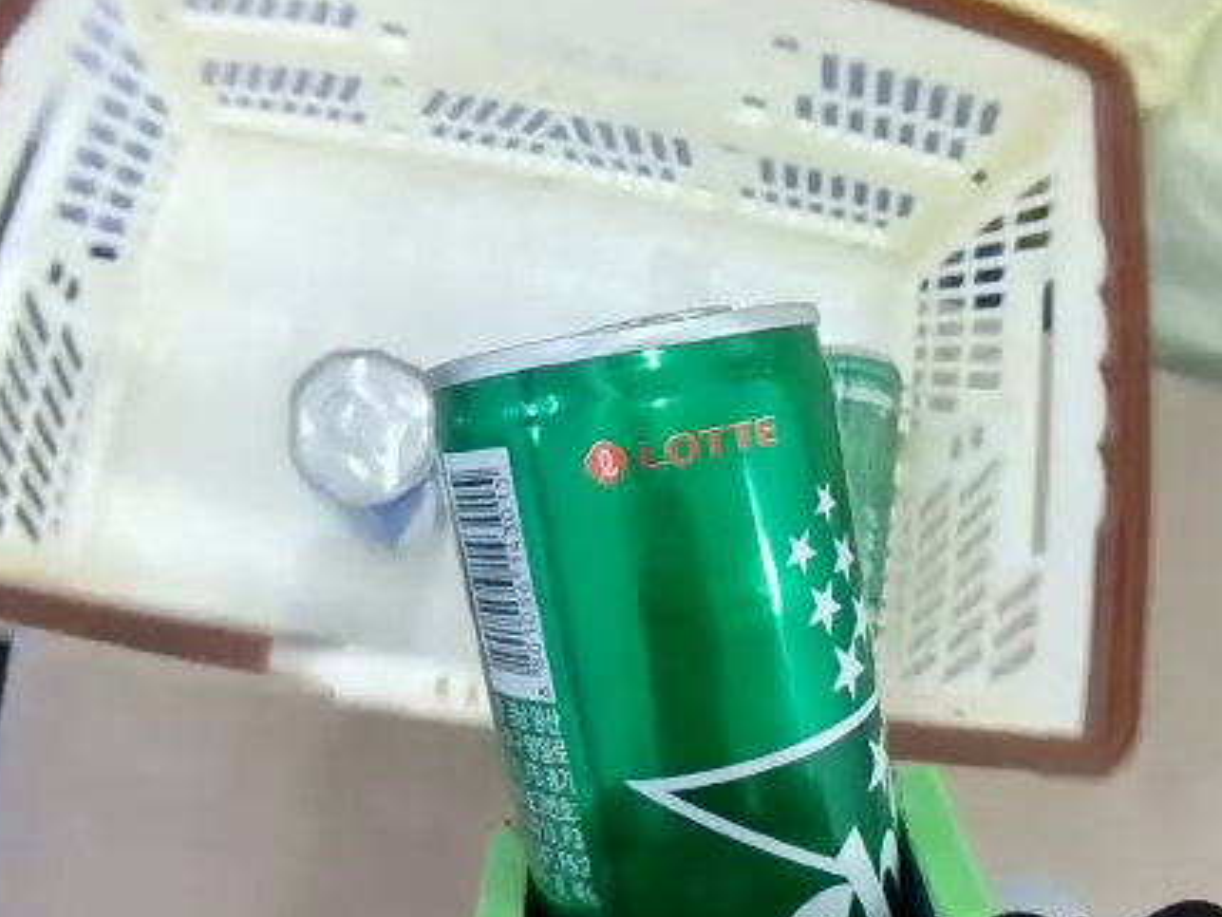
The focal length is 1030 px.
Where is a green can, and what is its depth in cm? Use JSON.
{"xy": [642, 477], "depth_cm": 10.5}
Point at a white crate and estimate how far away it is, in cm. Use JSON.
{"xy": [289, 106], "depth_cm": 42.9}
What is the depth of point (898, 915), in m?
0.123
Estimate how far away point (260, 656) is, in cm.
23.4
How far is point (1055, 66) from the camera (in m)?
0.328
